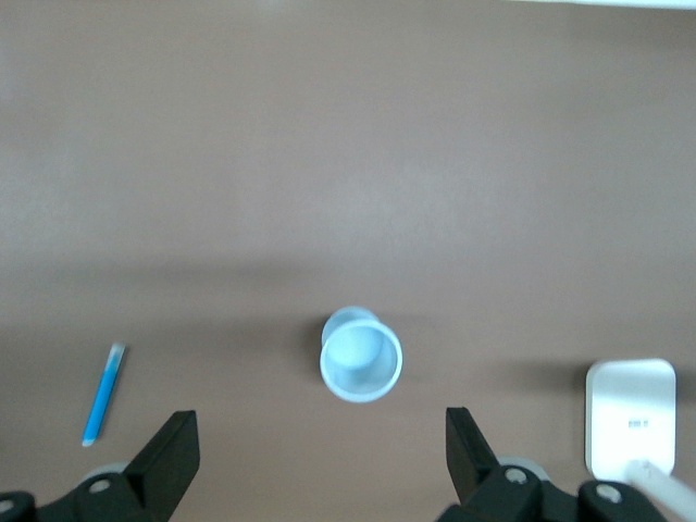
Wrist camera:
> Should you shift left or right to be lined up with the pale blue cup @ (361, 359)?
right
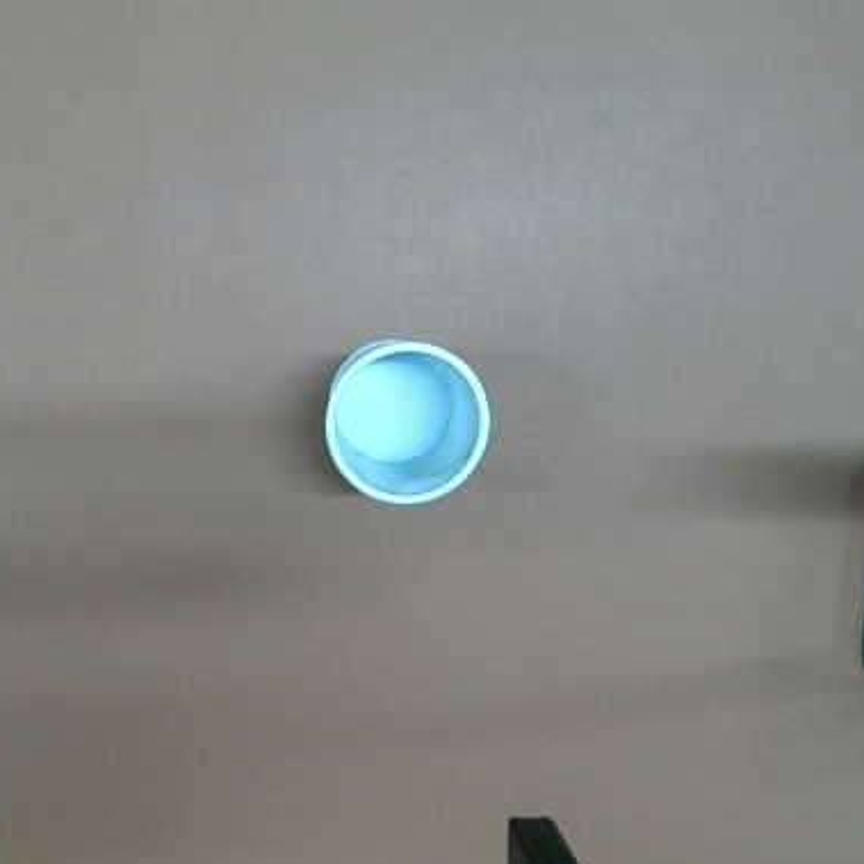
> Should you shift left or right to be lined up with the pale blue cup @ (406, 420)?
right
